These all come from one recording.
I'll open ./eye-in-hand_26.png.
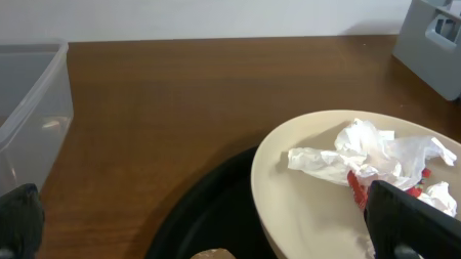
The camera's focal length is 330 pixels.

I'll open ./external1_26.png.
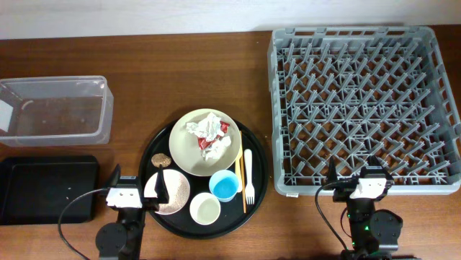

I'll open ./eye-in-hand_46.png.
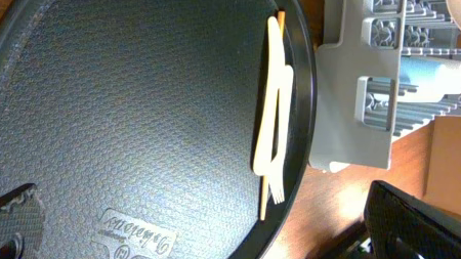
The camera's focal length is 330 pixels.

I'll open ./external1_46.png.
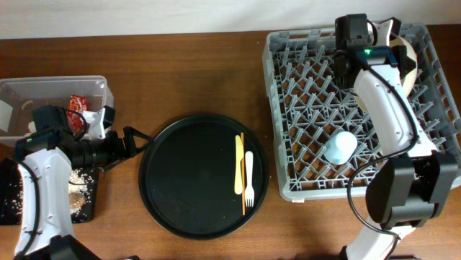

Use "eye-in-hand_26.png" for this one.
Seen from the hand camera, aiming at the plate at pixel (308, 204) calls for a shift down.
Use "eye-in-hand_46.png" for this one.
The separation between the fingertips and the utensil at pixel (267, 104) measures two hundred eighty-seven millimetres.
